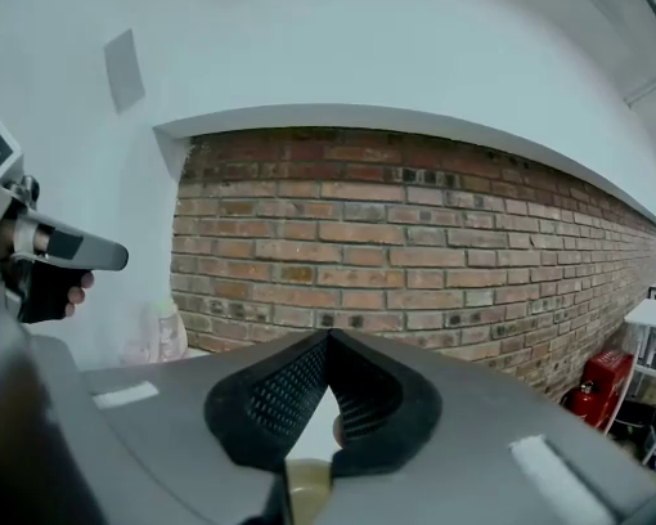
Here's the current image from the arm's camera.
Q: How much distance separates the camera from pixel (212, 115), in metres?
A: It's 0.368m away.
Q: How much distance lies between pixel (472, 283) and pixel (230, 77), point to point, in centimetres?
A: It's about 90.0cm.
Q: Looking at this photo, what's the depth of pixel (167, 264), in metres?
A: Looks like 0.527m.
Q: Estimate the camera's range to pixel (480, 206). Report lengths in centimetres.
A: Its depth is about 49.2cm.
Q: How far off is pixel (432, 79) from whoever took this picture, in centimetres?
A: About 32.9cm from the camera.
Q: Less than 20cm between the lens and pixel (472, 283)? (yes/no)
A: No.
